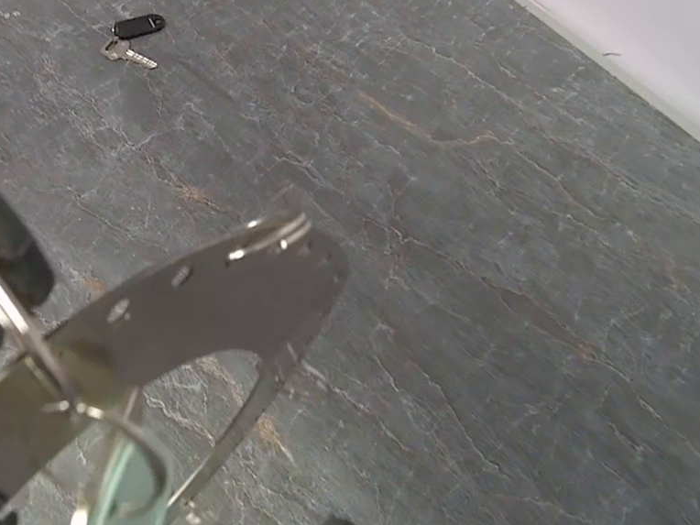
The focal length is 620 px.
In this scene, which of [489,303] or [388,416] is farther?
[489,303]

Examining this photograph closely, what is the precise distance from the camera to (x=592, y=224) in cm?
50.8

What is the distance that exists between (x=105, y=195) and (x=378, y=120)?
0.23 metres

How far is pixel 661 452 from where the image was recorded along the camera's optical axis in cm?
43.5

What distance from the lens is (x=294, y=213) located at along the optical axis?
457mm

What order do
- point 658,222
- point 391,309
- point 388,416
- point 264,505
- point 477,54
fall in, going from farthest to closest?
point 477,54
point 658,222
point 391,309
point 388,416
point 264,505

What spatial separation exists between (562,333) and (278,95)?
0.26m

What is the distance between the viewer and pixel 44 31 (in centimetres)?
49.2

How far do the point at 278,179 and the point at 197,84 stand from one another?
0.11 metres

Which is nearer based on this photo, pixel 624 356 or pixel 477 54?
pixel 624 356

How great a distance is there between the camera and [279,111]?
500mm

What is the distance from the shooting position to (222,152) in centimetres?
47.0

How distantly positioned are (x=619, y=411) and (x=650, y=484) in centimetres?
3.8

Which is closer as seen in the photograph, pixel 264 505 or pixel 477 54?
pixel 264 505

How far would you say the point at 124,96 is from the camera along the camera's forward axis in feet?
1.56

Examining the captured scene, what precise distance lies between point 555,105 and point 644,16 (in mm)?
109

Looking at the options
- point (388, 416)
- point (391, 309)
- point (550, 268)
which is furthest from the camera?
point (550, 268)

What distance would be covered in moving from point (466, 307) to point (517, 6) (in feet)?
1.00

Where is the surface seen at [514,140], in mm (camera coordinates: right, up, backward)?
(119, 92, -534)

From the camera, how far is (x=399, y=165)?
0.50 m

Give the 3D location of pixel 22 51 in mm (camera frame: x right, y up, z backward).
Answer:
(-282, 173, -476)

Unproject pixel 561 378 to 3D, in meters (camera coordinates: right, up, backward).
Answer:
(0.120, -0.064, -0.442)

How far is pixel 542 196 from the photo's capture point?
1.678 ft
